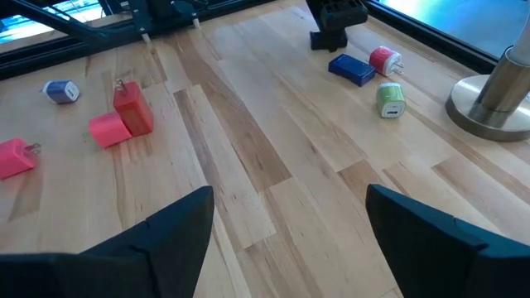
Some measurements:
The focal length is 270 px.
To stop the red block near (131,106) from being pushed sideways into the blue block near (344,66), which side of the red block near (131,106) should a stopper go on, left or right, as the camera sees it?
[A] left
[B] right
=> [B]
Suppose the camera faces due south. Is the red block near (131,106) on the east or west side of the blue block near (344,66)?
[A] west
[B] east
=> [B]
